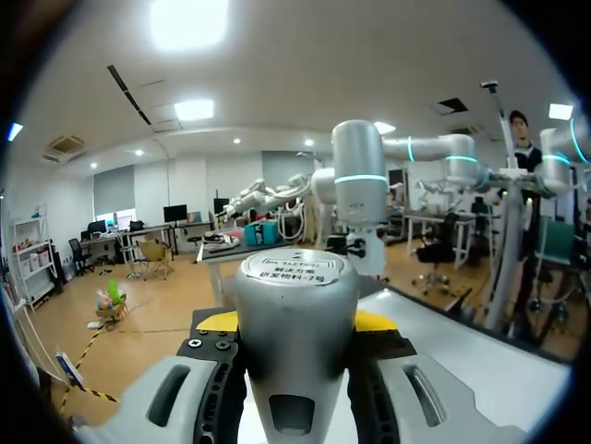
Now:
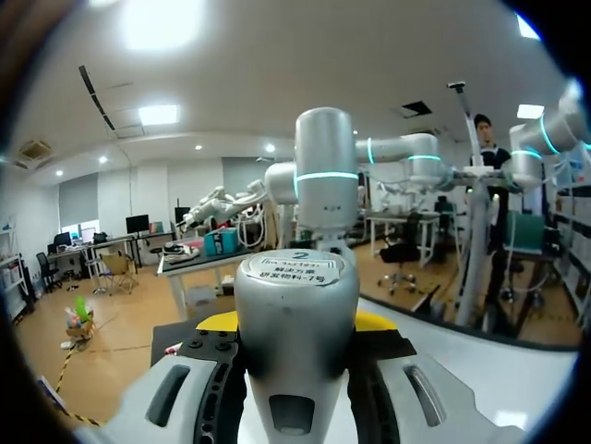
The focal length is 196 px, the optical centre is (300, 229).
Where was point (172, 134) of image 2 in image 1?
[209, 128]
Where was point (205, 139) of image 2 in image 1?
[244, 133]
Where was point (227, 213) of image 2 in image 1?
[268, 205]
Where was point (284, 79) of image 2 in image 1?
[321, 74]
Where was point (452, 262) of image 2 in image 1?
[485, 266]
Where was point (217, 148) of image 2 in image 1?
[256, 142]
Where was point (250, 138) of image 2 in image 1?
[289, 133]
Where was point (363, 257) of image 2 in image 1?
[399, 255]
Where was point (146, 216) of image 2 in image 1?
[184, 206]
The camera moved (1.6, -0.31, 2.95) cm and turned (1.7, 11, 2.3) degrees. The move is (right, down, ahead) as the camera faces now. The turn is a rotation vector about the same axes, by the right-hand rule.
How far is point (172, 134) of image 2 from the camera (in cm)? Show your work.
Match in image 1: (209, 128)
Lens distortion: too large to triangulate
Estimated depth: about 271.6 cm
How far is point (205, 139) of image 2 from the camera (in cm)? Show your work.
Match in image 1: (244, 133)
Lens distortion: too large to triangulate
Estimated depth: about 324.1 cm
